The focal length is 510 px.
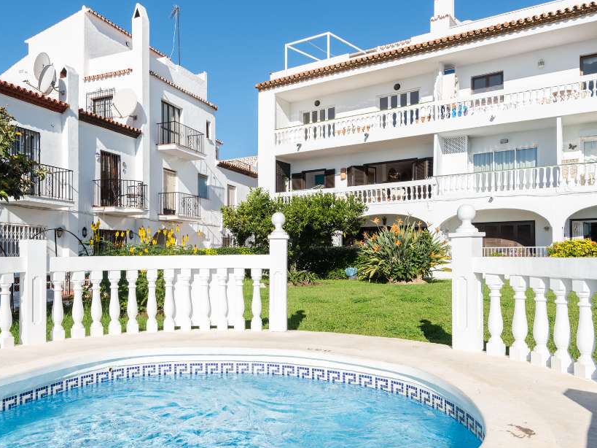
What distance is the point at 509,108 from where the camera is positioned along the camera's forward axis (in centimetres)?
1862

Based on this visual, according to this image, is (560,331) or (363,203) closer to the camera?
(560,331)

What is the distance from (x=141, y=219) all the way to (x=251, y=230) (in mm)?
5695

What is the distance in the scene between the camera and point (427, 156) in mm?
20945

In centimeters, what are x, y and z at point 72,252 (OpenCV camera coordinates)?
(-822, 104, 1742)

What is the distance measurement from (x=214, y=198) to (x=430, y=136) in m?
11.8

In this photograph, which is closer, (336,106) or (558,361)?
(558,361)

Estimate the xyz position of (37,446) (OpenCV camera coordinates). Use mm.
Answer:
(-1858, 1583, 3329)

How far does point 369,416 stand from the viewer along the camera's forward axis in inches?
165

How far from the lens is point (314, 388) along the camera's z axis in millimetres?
4840

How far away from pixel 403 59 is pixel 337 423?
60.5 ft

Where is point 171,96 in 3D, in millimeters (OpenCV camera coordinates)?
(-6153, -6053, 23890)

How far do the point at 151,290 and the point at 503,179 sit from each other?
15.3 m

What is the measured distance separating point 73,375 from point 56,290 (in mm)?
1232

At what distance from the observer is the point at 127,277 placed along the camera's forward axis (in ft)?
19.4

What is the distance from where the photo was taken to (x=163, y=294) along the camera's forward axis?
861 cm

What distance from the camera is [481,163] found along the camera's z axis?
65.8ft

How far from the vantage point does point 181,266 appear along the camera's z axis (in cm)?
626

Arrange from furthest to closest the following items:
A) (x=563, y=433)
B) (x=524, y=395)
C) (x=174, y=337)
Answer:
(x=174, y=337) → (x=524, y=395) → (x=563, y=433)

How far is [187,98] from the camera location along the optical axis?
25112 mm

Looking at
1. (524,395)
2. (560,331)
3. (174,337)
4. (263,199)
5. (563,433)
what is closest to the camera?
(563,433)

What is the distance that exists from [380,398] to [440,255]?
11242 mm
